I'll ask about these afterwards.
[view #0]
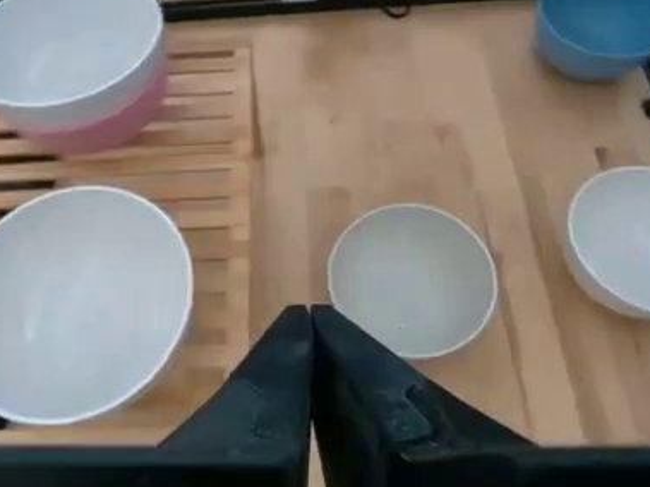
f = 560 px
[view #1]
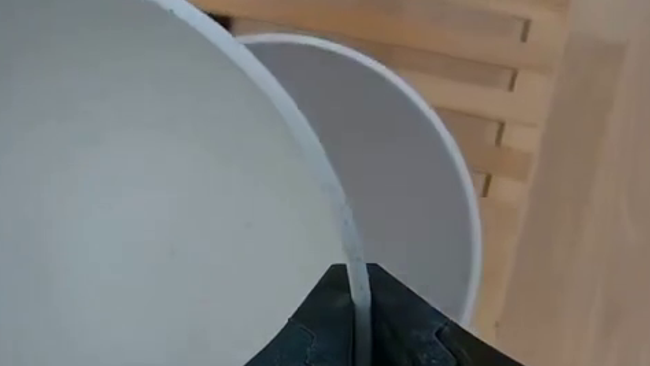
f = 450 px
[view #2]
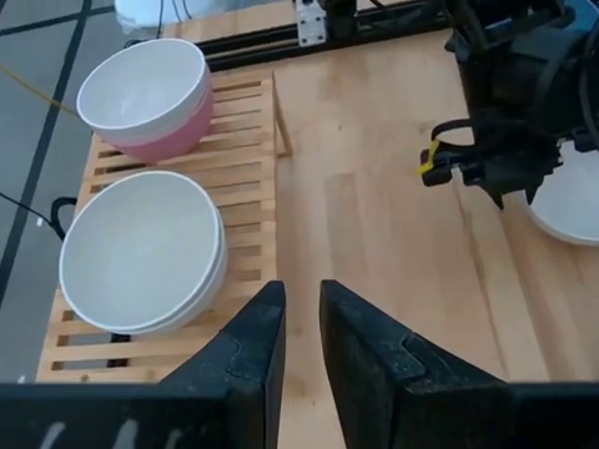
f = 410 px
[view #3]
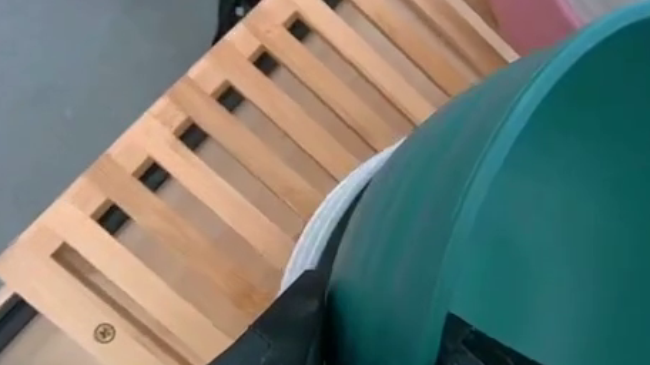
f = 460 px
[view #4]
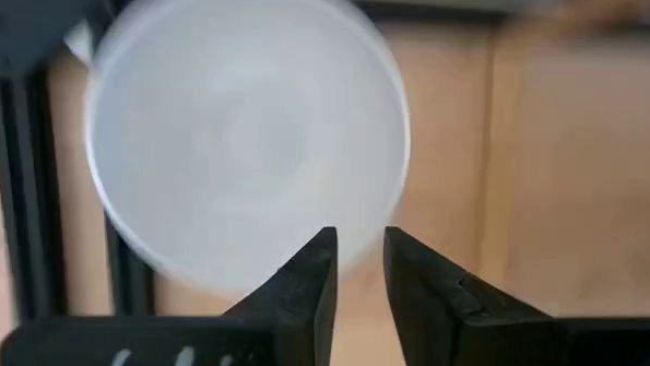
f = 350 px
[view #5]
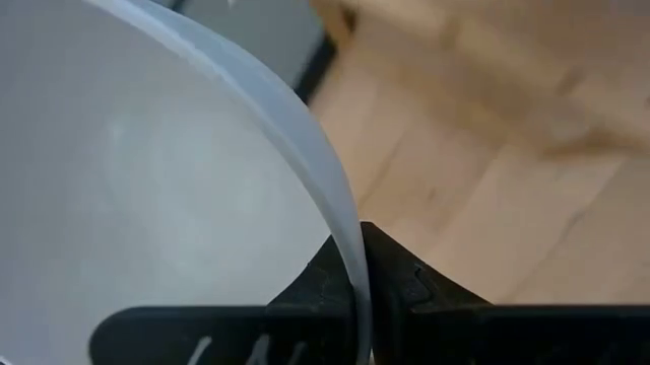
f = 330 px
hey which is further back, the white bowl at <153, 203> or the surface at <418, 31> The surface at <418, 31>, I'd say.
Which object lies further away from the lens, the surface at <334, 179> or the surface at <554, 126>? Farther: the surface at <554, 126>
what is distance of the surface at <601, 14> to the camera Close to 0.295 meters.
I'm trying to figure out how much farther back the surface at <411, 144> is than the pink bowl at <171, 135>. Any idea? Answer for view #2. Roughly 0.233 meters farther from the camera.
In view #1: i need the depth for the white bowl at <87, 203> The camera is 0.127 meters from the white bowl at <87, 203>.
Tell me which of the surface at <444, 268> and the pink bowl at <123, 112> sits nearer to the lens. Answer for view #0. The pink bowl at <123, 112>.
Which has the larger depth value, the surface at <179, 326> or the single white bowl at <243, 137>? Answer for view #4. That's the single white bowl at <243, 137>.
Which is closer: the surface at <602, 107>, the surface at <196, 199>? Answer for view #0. Looks like the surface at <196, 199>.
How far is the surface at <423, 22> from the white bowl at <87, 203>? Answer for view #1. Best guess: 0.182 meters.
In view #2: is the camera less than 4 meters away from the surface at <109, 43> Yes
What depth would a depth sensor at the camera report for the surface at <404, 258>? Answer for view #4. Around 0.084 meters.
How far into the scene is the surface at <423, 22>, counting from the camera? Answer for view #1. 0.233 meters, roughly.
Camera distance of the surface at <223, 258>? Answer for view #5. It's 0.137 meters away.
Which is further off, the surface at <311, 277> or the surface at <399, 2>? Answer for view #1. I think the surface at <399, 2>.
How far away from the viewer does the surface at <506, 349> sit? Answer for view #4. That's 0.045 meters.
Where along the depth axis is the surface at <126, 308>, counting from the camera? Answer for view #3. 0.205 meters from the camera.
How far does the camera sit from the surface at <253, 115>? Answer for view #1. The depth is 0.103 meters.
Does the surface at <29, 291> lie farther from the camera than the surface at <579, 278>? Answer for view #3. Yes
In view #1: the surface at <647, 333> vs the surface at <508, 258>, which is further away The surface at <647, 333> is the farther one.
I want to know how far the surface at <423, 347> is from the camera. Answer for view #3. It's about 0.066 meters away.
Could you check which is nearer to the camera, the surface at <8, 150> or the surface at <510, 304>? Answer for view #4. Looks like the surface at <510, 304>.
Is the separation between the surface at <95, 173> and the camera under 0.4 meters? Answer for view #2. No
